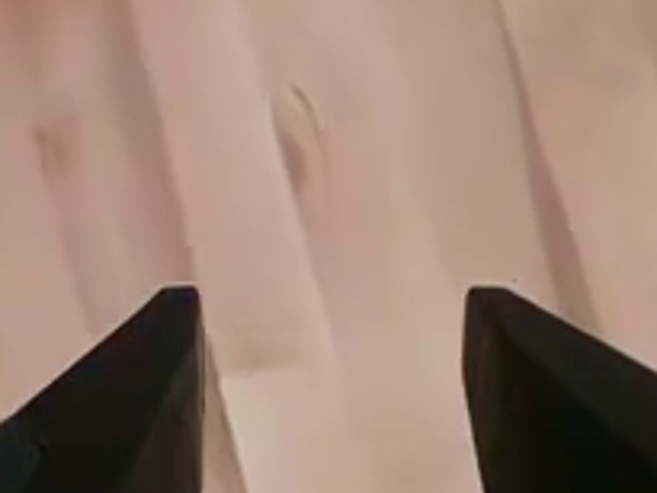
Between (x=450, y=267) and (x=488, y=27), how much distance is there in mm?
90

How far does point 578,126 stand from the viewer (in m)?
0.386

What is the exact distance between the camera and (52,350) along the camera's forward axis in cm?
41.0

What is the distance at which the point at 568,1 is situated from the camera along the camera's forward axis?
38.2cm

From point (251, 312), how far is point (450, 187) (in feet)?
0.291

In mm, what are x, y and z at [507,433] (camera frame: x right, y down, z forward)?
(16, 16, 96)

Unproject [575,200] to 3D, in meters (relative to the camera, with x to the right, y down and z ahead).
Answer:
(0.089, -0.018, 0.389)

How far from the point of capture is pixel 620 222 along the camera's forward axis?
389 millimetres

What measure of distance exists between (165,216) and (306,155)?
0.060 meters

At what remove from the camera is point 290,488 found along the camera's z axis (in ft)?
1.338

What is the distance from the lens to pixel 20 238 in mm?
407

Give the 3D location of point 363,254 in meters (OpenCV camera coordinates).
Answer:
(0.012, 0.002, 0.397)

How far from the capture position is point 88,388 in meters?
0.080

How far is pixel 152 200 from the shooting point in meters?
0.401

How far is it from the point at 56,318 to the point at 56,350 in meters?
0.013

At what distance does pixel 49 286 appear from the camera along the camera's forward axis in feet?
1.337
